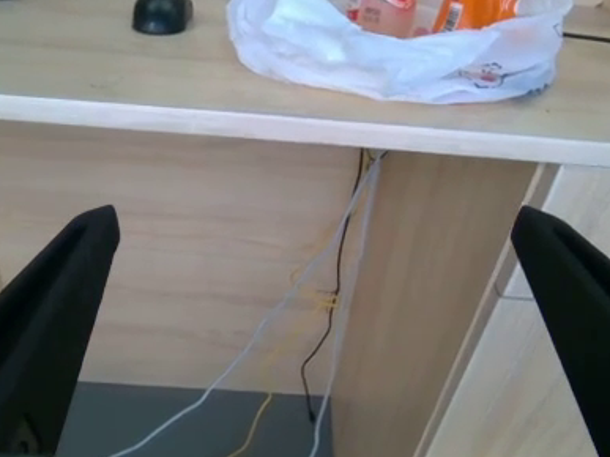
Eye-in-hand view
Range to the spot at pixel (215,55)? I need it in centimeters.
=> Around 46.3 centimeters.
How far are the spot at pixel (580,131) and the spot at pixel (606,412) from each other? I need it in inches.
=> It's about 13.9 inches.
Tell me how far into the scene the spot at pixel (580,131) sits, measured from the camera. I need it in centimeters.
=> 40.0 centimeters, roughly.
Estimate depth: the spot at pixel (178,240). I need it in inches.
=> 40.7 inches.
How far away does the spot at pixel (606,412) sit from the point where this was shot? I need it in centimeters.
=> It's about 9.8 centimeters away.
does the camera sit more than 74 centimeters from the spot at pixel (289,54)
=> Nope.
